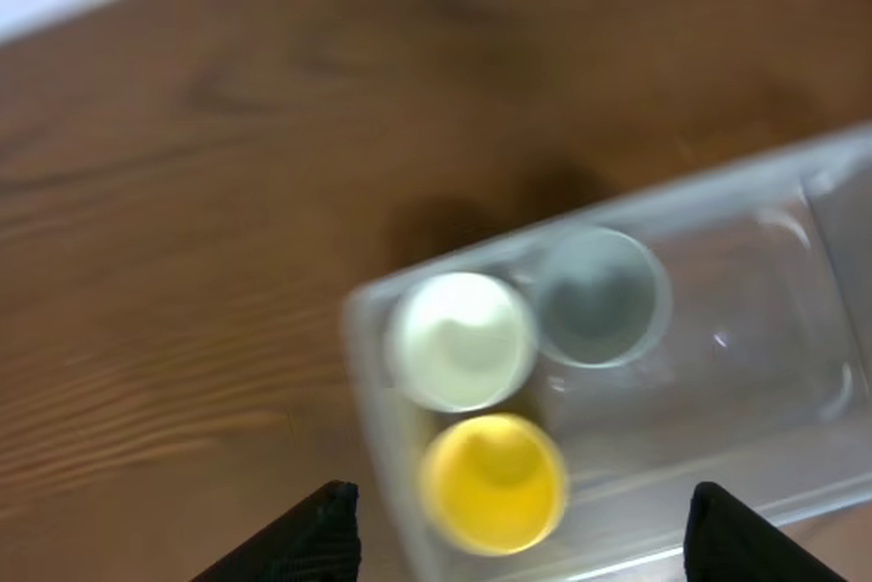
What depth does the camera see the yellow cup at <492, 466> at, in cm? Roughly 32.8 cm.
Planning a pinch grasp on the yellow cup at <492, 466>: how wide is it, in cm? Roughly 8.0 cm.
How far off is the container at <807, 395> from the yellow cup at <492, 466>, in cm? Roughly 23.0 cm.
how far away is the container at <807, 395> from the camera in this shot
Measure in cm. Roughly 39.3 cm.
